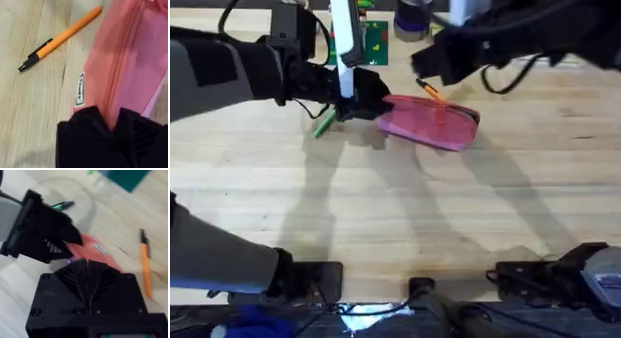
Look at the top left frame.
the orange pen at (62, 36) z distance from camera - 0.31 m
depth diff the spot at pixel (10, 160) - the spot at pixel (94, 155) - 0.14 m
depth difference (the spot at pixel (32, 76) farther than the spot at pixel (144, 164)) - 0.18 m
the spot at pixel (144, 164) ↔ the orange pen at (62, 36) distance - 0.23 m
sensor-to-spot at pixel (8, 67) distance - 0.31 m
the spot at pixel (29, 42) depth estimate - 0.32 m
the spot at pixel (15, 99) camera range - 0.29 m
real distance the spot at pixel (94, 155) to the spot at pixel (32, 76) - 0.20 m
